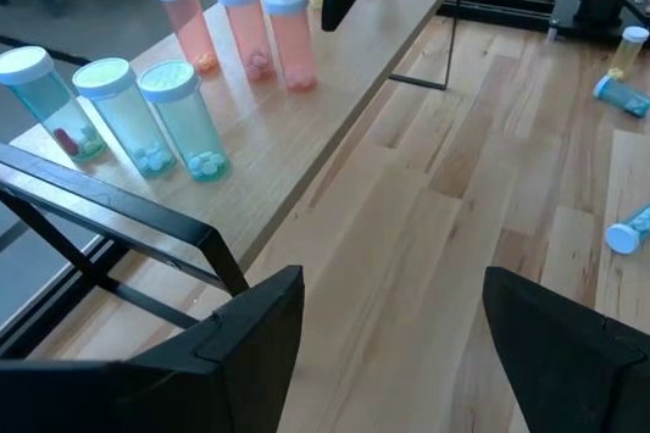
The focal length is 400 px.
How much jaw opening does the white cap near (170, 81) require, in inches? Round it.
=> 1 in
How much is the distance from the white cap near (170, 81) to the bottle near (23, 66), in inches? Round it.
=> 3 in
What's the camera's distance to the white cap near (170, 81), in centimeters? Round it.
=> 19 cm
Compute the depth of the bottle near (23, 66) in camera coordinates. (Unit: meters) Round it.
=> 0.20 m
